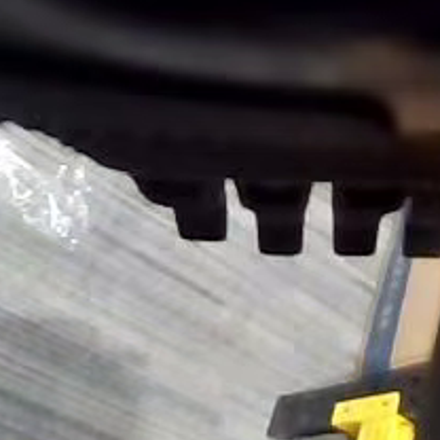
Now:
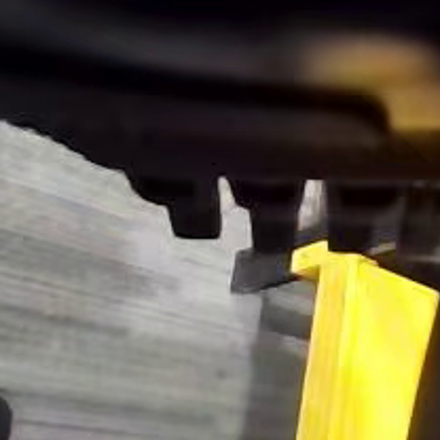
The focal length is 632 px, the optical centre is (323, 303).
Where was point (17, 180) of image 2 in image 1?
[99, 302]
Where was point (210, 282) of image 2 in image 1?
[249, 422]
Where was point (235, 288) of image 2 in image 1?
[271, 433]
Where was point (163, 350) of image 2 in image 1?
out of view
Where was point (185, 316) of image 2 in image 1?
out of view
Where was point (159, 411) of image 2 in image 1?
out of view
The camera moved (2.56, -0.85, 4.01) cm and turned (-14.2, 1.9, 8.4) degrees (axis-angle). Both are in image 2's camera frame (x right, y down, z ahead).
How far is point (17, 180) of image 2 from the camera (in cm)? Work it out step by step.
Same point in image 1: (99, 302)
Lens distortion: small
Corrected for the turn = (99, 302) rotated by (14.2, -1.9, -8.4) degrees = (60, 178)
Parallax in x = 60 - 17 = 43 px
Pixels from centre = 60 - 323 = -263 px
Depth = (focal length * move right - pixels from centre * move ahead) / parallax = (632 * 2.56 - (-263) * 4.01) / 43 = (1617.92 - (-1054.63)) / 43 = 2672.55 / 43 = 62.2 cm
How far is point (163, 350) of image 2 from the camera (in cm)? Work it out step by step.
Same point in image 1: out of view, so can't triangulate
Depth by eye: about 67.9 cm
